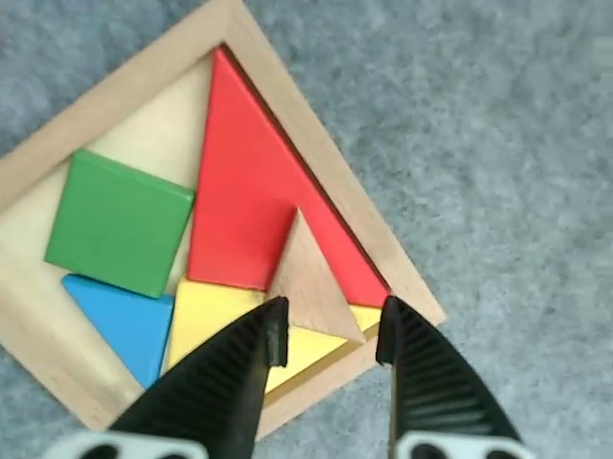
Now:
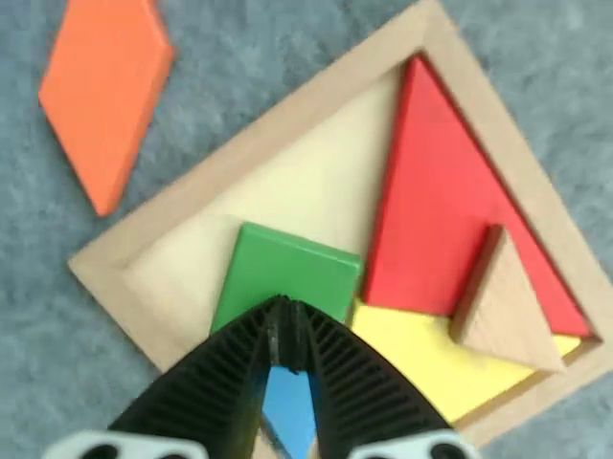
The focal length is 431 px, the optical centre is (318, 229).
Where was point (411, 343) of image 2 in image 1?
[231, 315]
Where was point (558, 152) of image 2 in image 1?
[368, 142]
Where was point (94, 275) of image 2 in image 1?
out of view
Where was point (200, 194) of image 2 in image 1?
[19, 170]
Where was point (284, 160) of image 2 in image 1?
[106, 140]
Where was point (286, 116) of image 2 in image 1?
[97, 98]
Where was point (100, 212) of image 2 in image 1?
out of view
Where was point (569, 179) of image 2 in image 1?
[379, 167]
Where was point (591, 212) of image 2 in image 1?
[400, 196]
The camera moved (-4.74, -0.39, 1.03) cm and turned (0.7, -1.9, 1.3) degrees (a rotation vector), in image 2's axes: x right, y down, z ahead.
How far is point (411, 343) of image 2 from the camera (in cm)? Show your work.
Same point in image 1: (231, 315)
Lens distortion: small
With the camera's turn undone = (231, 315) rotated by (-0.7, 1.9, -1.3) degrees = (248, 322)
Disparity in x = 248 - 411 = -163 px
Pixels from centre = 248 - 318 = -70 px
Depth = (focal length * move right - pixels from centre * move ahead) / disparity = (431 * (-4.74) - (-70) * 1.03) / (-163) = (-2042.94 - (-72.1)) / (-163) = -1970.84 / (-163) = 12.1 cm
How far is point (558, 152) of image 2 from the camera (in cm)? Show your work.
Same point in image 1: (368, 142)
Lens distortion: small
With the camera's turn undone = (368, 142) rotated by (-0.7, 1.9, -1.3) degrees = (380, 146)
Disparity in x = 380 - 558 = -178 px
Pixels from centre = 380 - 318 = 62 px
Depth = (focal length * move right - pixels from centre * move ahead) / disparity = (431 * (-4.74) - 62 * 1.03) / (-178) = (-2042.94 - 63.86) / (-178) = -2106.8 / (-178) = 11.8 cm
